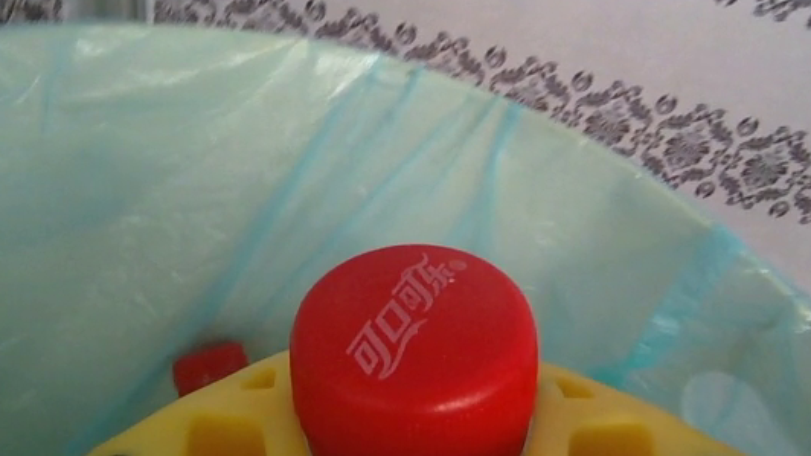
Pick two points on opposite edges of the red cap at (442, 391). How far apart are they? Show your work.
Actual size ≈ 2.8 cm
Endpoints: (291, 391), (537, 391)
Size in the image = 537 - 291 = 246 px
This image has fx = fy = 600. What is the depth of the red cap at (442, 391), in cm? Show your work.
Depth = focal length × actual size / size in the image = 600 × 2.8 / 246 = 6.8 cm
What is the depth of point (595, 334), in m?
0.191
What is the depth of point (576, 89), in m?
0.399
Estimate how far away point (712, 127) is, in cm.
40.8
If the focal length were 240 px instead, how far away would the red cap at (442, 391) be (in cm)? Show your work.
Depth = focal length × actual size / size in the image = 240 × 2.8 / 246 = 2.7 cm
